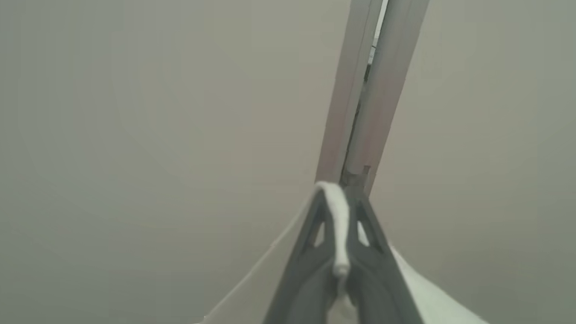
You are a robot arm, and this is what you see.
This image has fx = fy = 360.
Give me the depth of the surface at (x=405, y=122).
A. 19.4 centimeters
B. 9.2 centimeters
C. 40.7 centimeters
C
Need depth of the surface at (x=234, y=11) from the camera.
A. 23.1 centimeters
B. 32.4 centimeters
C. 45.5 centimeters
B
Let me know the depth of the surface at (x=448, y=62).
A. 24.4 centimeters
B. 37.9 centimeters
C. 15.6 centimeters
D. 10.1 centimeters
B
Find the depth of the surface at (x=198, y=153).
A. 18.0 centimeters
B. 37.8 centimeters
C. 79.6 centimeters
B
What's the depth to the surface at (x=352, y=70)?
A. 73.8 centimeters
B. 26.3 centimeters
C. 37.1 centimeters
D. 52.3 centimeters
C
